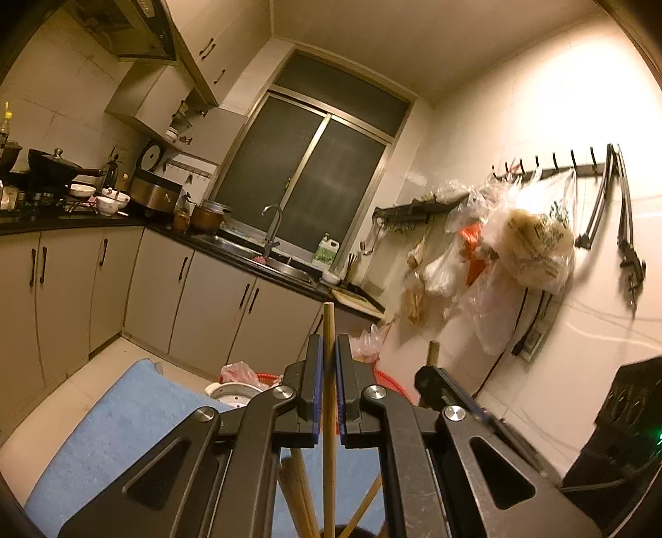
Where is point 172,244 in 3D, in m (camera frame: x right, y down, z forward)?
(-0.836, -0.167, 1.157)

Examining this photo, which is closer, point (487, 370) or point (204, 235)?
point (487, 370)

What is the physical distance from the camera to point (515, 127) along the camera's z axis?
75.7 centimetres

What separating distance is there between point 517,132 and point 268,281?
1.401 meters

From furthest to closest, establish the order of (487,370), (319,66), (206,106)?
(319,66) > (206,106) > (487,370)

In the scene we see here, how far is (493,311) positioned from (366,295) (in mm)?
1161

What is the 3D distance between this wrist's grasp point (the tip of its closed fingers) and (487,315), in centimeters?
61.6

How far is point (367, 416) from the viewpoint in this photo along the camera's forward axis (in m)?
0.071

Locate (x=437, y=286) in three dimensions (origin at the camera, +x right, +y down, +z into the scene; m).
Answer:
(0.394, 0.038, 0.871)

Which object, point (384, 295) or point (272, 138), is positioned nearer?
point (384, 295)

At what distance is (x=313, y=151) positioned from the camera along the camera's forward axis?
180.0cm

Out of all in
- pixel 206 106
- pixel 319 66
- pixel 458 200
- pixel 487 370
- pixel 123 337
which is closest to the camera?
pixel 487 370

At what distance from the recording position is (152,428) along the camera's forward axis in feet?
0.773

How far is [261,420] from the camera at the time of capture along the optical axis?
0.214ft

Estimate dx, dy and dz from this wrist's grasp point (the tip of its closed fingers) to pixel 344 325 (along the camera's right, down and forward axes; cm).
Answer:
(7.7, 22.9, 122.0)

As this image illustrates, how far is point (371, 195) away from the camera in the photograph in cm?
185.8

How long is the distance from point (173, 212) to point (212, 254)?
394 mm

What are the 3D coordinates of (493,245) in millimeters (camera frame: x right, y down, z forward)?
(416, -78, 549)

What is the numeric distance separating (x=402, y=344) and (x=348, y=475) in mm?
830

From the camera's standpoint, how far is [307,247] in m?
1.932

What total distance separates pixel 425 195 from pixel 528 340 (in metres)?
0.844

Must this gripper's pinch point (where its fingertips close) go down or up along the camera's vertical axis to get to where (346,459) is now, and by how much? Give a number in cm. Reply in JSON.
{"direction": "down", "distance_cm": 28.4}

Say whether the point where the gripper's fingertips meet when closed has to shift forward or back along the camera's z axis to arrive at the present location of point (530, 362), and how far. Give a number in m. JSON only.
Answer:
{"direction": "forward", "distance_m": 0.342}

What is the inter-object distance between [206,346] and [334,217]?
129.8 cm

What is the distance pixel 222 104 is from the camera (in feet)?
4.956

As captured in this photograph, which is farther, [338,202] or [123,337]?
[338,202]

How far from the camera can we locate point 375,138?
1.848m
